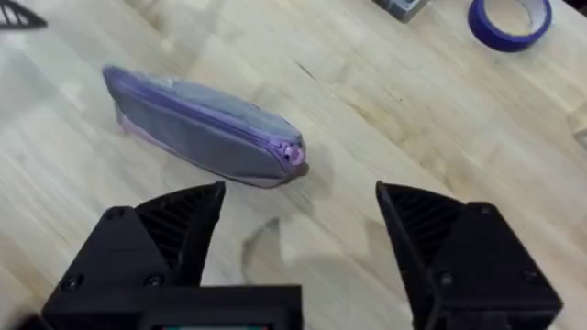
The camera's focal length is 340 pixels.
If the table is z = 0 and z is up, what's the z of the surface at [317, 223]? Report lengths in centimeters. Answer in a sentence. Its height is 0.0 centimetres.
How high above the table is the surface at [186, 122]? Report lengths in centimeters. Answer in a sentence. Its height is 8.7 centimetres.
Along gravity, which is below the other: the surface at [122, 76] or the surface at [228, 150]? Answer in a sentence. The surface at [228, 150] is lower.
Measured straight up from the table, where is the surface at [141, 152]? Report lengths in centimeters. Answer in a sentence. It's 0.0 centimetres up.
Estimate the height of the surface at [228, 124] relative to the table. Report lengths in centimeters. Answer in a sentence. It's 9.3 centimetres up.
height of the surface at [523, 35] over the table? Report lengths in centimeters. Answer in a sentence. It's 2.4 centimetres up.
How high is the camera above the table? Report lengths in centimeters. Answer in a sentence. It's 39.4 centimetres up.
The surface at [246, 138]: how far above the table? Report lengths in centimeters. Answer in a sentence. Its height is 8.7 centimetres.
